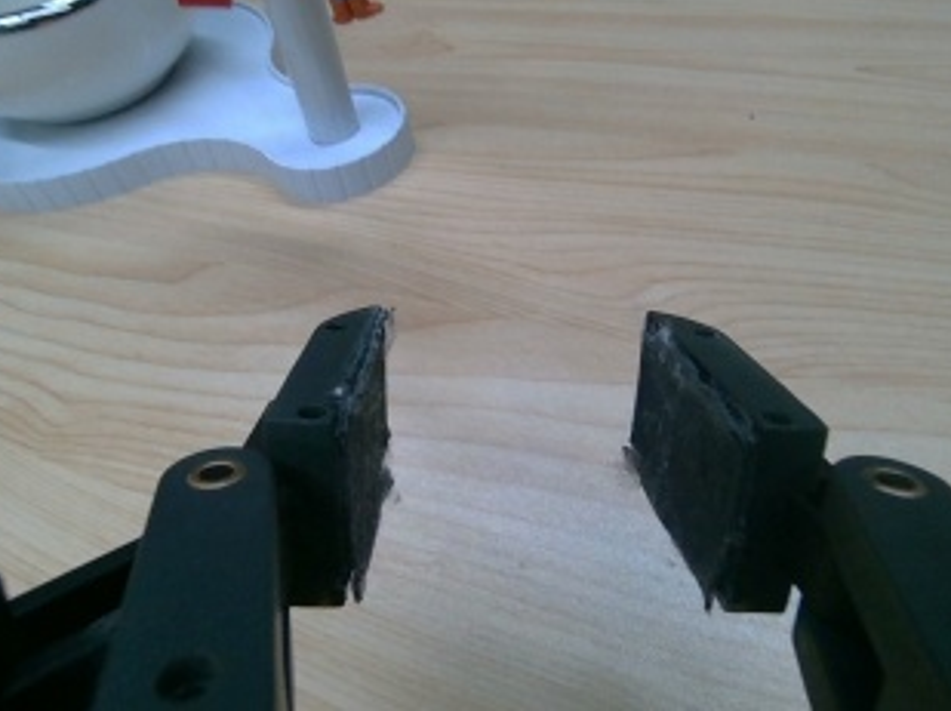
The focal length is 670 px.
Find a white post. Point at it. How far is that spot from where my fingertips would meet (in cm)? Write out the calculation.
Where the fingertips would meet: at (510, 380), depth ≈ 11.2 cm
White post: at (287, 13), depth ≈ 22.3 cm
Forward = object depth - fingertip depth = 22.3 - 11.2 = 11.1 cm
Right of the fingertips ≈ -6.6 cm
Down from the fingertips ≈ -11.6 cm
Distance = √(forward² + right² + down²) = √(11.1² + (-6.6)² + (-11.6)²) = 17.4 cm
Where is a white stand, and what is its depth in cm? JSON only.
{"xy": [312, 133], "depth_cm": 25.6}
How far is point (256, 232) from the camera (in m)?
0.249
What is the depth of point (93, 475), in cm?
18.8
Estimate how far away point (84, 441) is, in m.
0.196
